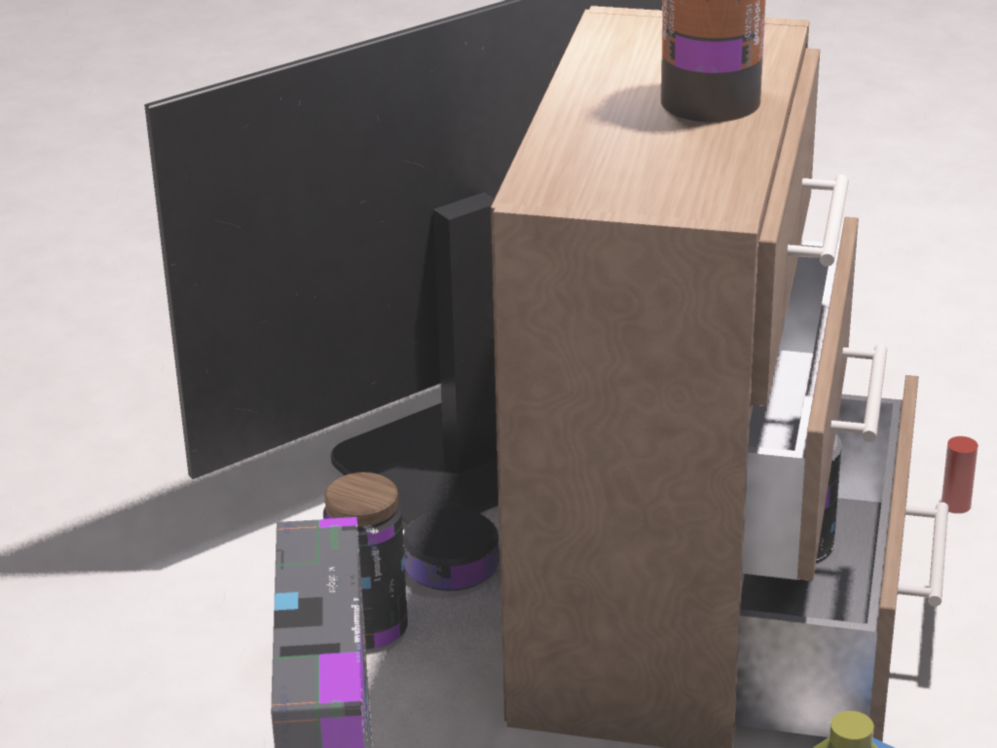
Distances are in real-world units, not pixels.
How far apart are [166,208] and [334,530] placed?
38.4 centimetres

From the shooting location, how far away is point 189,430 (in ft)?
6.03

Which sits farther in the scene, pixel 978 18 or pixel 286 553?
pixel 978 18

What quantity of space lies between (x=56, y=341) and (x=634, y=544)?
0.88m

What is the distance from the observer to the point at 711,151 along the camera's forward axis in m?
1.55

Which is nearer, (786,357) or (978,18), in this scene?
(786,357)

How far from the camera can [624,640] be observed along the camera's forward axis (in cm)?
165.2

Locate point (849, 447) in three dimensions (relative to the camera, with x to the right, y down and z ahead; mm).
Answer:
(317, 66, 1927)

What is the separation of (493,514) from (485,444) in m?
0.08

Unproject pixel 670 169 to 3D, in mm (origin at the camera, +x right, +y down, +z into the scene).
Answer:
(123, -146, 1529)

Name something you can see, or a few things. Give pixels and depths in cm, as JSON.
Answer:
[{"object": "cylinder", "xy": [959, 473], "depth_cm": 193.8}, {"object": "jar", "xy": [375, 550], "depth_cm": 175.3}]

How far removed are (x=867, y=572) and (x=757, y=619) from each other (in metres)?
0.25

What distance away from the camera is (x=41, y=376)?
2199mm

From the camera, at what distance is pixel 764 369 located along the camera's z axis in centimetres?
152.1

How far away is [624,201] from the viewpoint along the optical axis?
1.49 m

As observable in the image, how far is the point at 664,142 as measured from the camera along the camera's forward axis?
1567 mm

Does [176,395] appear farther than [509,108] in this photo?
Yes

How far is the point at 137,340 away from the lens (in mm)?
2256
